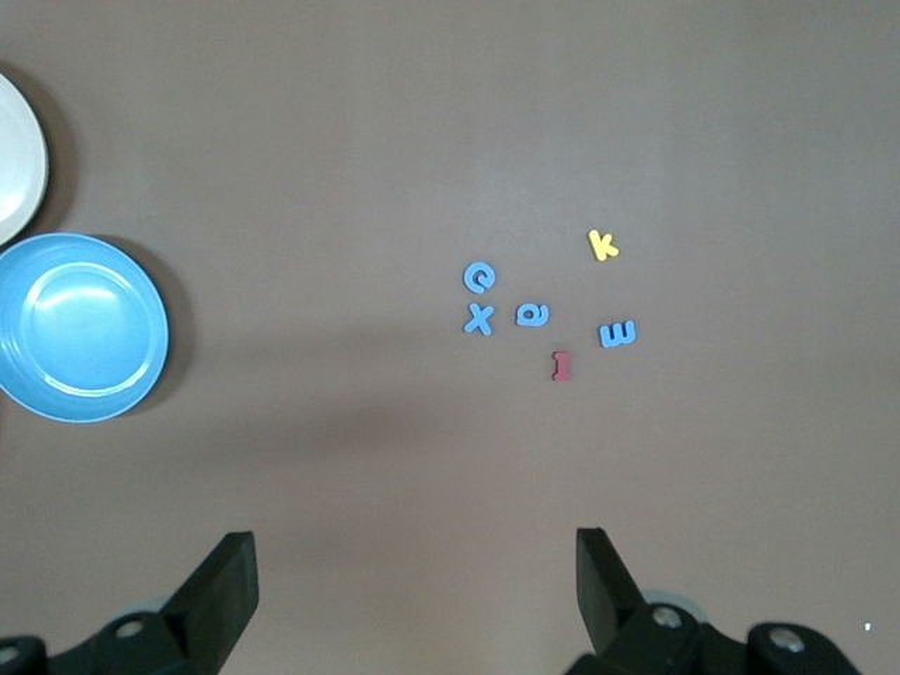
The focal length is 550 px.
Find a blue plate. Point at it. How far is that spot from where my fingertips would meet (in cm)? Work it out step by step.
Where the fingertips would meet: at (417, 537), depth ≈ 16.4 cm
Blue plate: at (82, 315), depth ≈ 57.3 cm
Forward = object depth - fingertip depth = 57.3 - 16.4 = 40.9 cm
Right of the fingertips ≈ -38.3 cm
Down from the fingertips ≈ -8.5 cm
Total distance = sqrt(forward^2 + right^2 + down^2) = sqrt(40.9^2 + (-38.3)^2 + (-8.5)^2) = 56.7 cm
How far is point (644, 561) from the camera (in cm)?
62.3
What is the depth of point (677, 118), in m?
0.557
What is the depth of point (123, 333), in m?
0.576
